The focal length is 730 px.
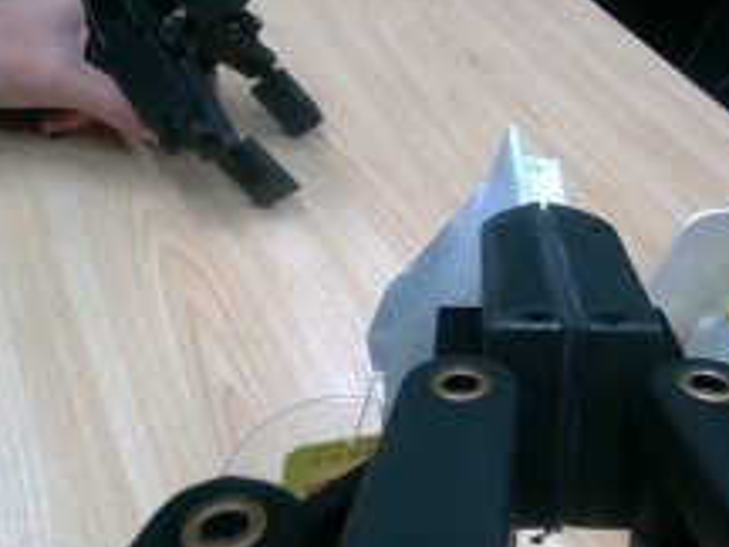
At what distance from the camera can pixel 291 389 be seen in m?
0.326

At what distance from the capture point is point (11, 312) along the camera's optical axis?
13.05 inches

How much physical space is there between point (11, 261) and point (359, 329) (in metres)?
0.157

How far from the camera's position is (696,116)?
579 mm

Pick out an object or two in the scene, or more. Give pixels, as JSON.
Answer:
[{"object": "pale tea bag", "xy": [470, 251]}]

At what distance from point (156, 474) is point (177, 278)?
0.334ft

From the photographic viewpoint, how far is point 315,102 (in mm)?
445

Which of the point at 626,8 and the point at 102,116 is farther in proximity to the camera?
the point at 626,8

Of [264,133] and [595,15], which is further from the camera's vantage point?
[595,15]

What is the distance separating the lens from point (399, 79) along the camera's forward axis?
52.8 cm

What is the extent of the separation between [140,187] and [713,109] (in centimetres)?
46.9

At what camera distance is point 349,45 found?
0.549 metres

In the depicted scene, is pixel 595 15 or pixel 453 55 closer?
pixel 453 55

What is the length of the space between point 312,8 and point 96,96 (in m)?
0.262

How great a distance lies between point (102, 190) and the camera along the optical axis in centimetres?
39.3

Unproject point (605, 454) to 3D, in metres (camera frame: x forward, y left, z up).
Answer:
(0.080, -0.027, -0.020)

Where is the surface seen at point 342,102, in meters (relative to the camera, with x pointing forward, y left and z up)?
(0.492, 0.013, 0.114)

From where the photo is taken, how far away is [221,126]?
365 mm
